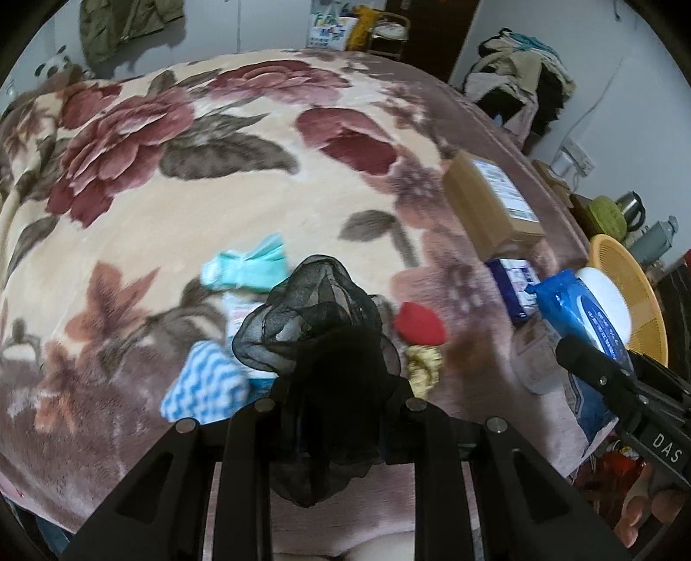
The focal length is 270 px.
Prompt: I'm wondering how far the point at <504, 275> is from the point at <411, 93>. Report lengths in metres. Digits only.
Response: 0.565

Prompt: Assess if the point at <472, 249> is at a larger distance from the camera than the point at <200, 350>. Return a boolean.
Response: True

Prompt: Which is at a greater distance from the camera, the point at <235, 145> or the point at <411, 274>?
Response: point at <235, 145>

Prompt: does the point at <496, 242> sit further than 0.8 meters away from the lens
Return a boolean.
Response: False

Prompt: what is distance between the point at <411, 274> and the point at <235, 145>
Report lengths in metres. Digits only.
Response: 0.365

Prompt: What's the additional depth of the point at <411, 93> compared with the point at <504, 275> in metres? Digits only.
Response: 0.256

